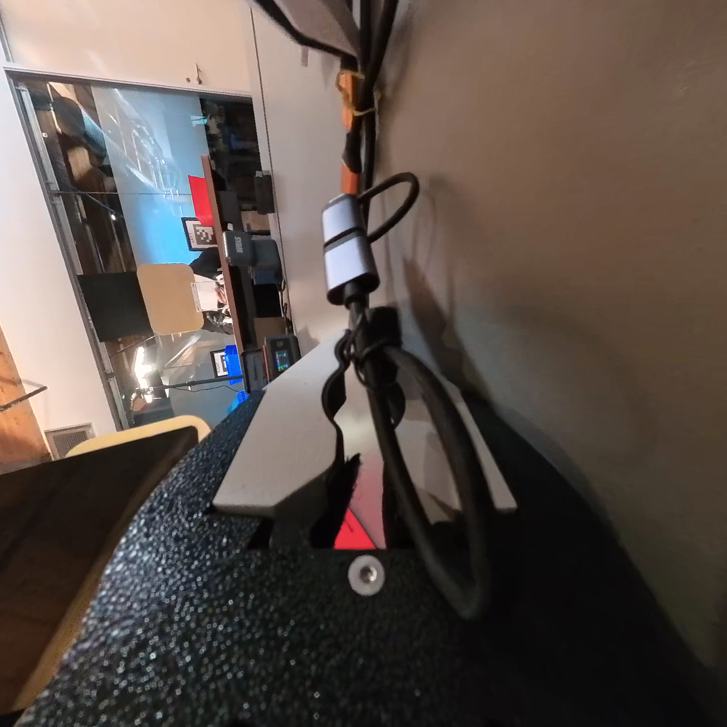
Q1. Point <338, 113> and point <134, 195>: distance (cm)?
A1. 409.8 cm

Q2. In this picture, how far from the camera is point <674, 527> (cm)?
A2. 5.2 cm

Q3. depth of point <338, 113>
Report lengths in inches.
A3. 6.7 in

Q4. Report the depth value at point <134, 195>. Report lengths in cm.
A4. 313.7 cm

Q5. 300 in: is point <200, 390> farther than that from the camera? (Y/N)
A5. N

